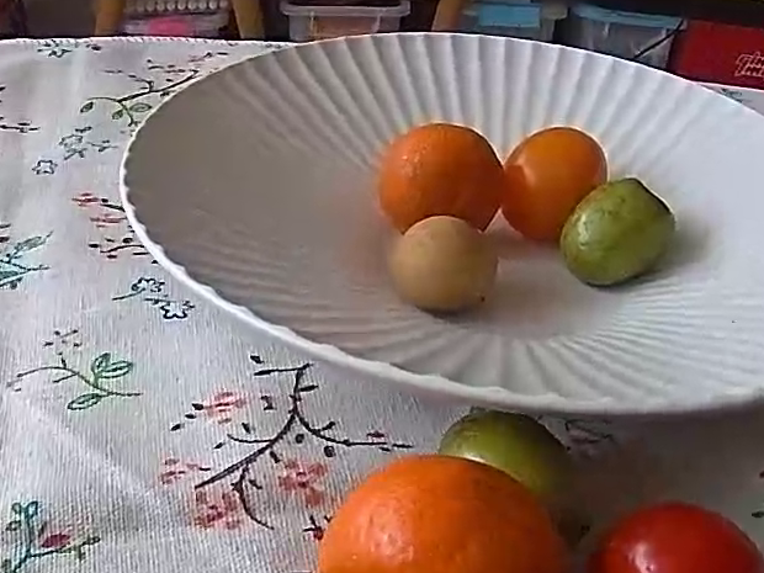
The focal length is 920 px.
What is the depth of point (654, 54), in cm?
127.2
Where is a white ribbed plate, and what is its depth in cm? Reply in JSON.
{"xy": [250, 176], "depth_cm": 25.3}
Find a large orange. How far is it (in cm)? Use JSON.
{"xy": [441, 560], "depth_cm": 14.4}
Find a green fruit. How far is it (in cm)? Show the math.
Location: (620, 232)
Endpoints: (575, 276), (654, 196)
Span in pixels = sqrt((654 - 575)**2 + (276 - 196)**2) = 112 px
Actual span ~ 3.2 cm
Depth = focal length * actual span / span in pixels = 920 * 3.2 / 112 = 26.3 cm
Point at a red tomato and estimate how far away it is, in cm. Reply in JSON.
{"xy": [674, 571], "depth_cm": 15.5}
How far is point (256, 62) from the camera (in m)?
0.29
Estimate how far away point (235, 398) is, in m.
0.21
